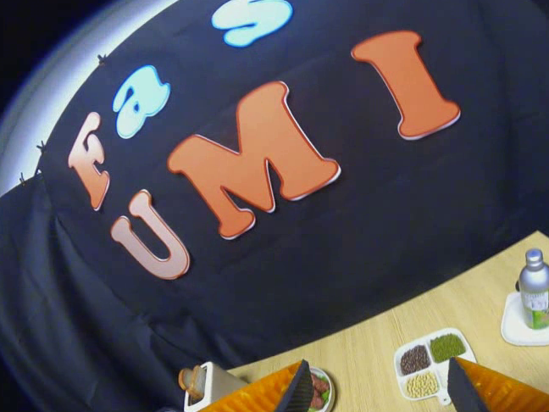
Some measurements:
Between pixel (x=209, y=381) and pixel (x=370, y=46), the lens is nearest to pixel (x=370, y=46).
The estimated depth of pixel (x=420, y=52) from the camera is 45.9 centimeters.
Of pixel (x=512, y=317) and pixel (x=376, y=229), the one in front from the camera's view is pixel (x=512, y=317).
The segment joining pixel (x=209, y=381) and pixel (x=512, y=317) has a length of 72.7 centimeters.
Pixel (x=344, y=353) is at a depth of 56.6 centimeters.
